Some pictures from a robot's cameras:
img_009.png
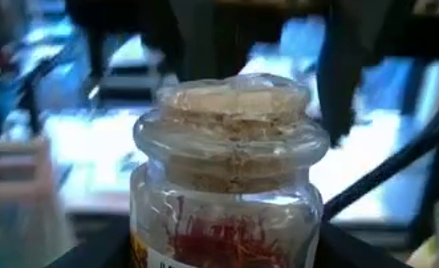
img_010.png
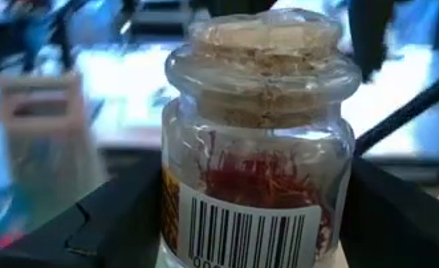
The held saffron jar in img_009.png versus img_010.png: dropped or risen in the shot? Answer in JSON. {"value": "dropped"}
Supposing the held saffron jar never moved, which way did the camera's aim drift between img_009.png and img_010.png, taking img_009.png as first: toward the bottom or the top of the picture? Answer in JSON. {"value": "the bottom"}
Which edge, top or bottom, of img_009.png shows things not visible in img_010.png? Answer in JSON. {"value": "top"}
